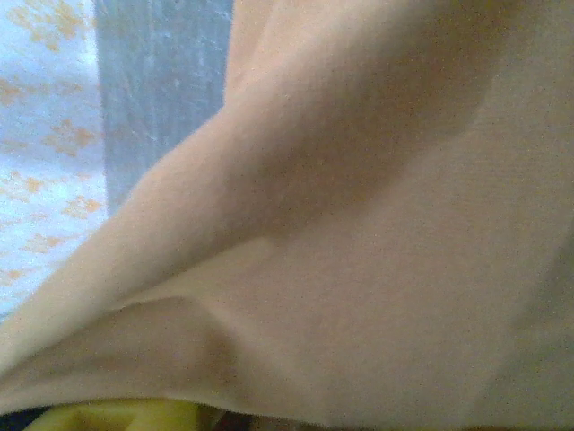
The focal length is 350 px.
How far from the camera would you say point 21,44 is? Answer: About 0.308 metres
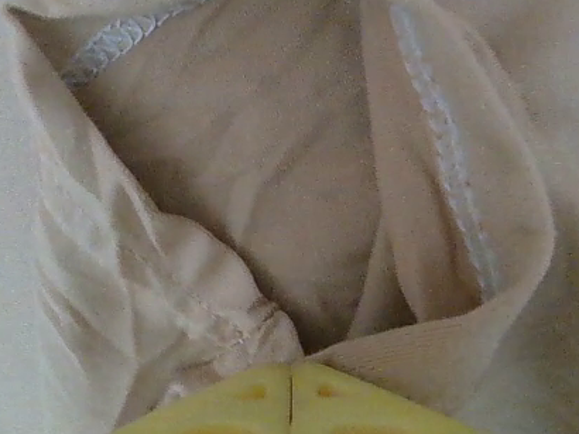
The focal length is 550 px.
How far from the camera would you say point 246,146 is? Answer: About 0.100 metres
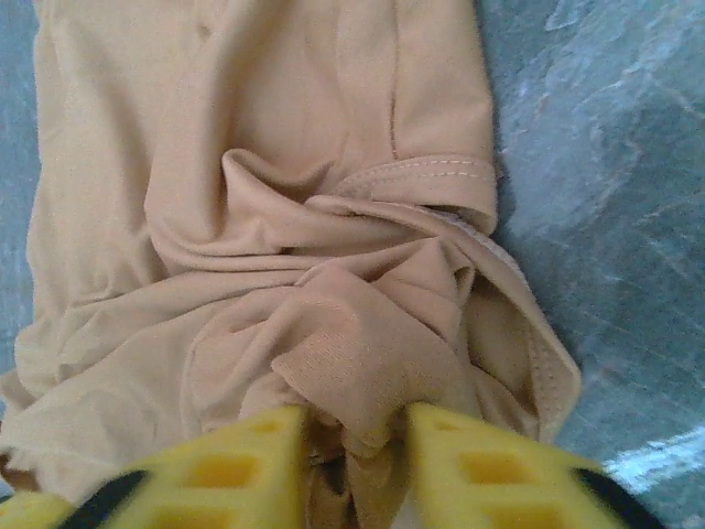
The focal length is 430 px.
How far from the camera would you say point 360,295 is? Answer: About 0.107 metres
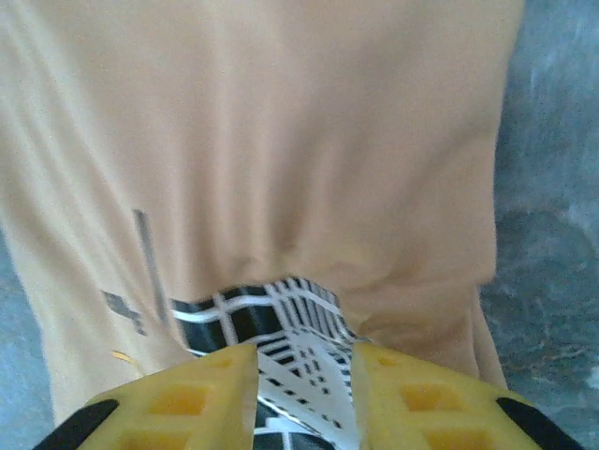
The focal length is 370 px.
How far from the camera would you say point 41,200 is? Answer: About 0.165 metres
